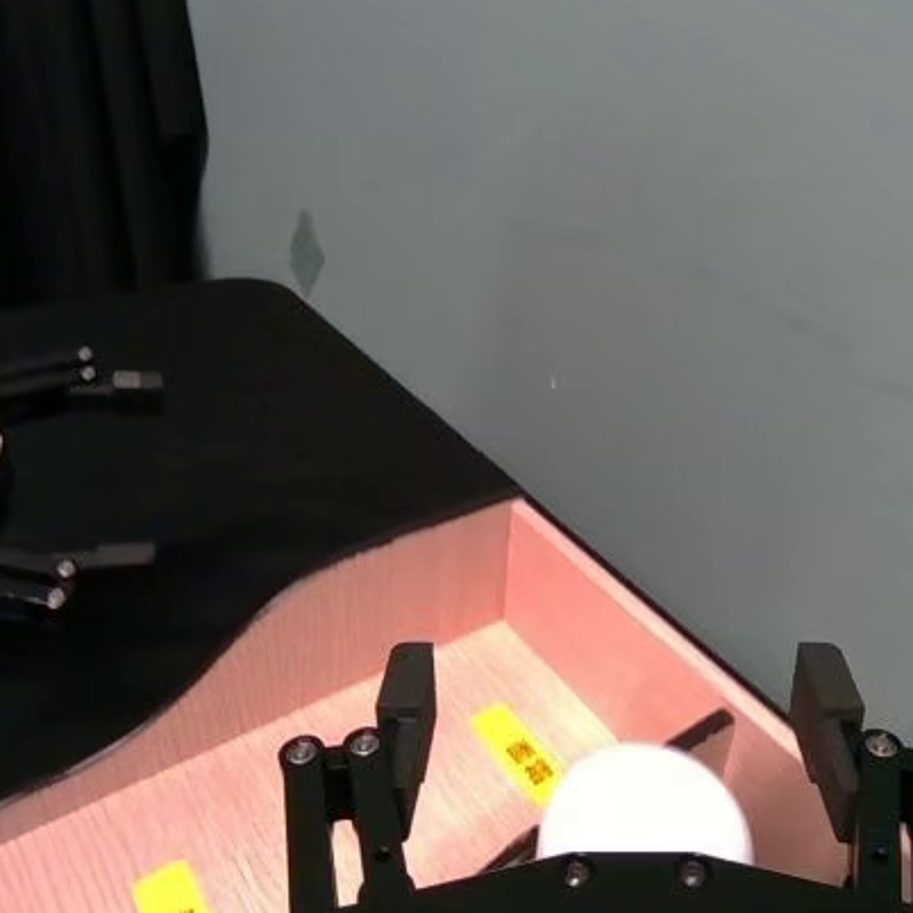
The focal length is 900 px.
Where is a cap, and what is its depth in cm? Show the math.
Pixel: (641, 809)
Endpoints: (549, 799), (738, 805)
Span in pixels = √((738 − 549)² + (805 − 799)²) = 189 px
Actual span ≈ 3.2 cm
Depth = focal length × actual span / span in pixels = 900 × 3.2 / 189 = 15.2 cm
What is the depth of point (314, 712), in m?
0.29
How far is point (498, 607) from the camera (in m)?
0.33
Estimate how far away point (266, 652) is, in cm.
27.3
